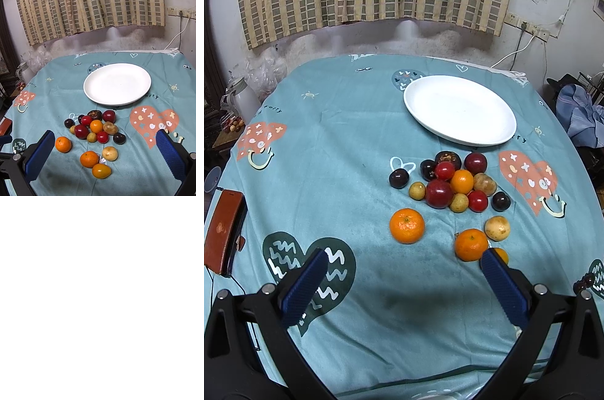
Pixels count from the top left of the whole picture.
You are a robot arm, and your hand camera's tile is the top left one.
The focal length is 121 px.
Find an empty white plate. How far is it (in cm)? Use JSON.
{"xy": [117, 82], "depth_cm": 48.2}
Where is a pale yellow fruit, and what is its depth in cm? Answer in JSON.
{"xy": [109, 153], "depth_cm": 25.5}
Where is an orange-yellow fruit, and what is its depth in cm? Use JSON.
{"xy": [101, 170], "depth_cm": 22.6}
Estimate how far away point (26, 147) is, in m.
0.313
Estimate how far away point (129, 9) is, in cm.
81.5
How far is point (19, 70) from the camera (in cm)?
90.7
